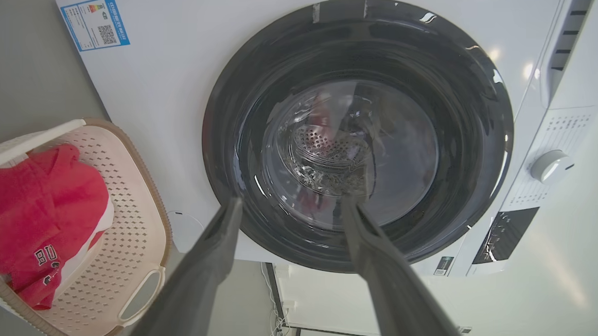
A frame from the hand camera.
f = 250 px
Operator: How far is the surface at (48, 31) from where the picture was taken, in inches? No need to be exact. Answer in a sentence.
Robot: It's 14 inches away.
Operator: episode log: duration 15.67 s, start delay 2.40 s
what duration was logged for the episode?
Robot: 15.67 s
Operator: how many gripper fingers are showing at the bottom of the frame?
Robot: There are two gripper fingers.
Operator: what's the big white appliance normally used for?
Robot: Washing clothes
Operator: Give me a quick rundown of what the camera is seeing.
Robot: A front-loading washing machine takes up most of the view, with its round dark door facing the camera. A perforated basket holding red fabric sits at the left, and two blurry gripper fingers reach in from the bottom edge.
